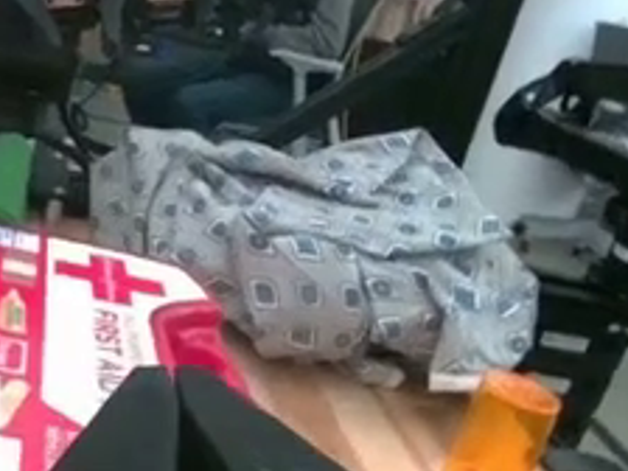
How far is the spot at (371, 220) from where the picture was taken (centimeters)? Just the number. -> 64.2
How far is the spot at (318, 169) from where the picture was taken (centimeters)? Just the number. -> 67.8
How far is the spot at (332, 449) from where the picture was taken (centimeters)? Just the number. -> 51.3
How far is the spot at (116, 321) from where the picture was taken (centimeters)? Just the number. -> 37.6
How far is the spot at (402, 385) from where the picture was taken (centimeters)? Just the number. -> 62.7
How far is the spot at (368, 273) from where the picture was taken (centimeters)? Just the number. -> 59.4
